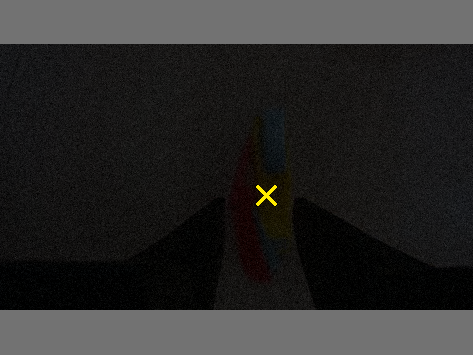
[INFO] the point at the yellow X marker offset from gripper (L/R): 0.7 cm right
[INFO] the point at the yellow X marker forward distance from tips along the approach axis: 2.8 cm
